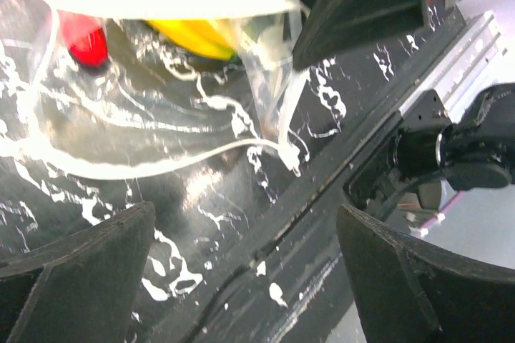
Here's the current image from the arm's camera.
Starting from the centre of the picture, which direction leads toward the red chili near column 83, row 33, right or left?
left
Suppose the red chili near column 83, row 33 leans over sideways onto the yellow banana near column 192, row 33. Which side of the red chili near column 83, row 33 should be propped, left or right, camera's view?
right
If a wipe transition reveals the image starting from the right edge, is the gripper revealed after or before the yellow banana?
before
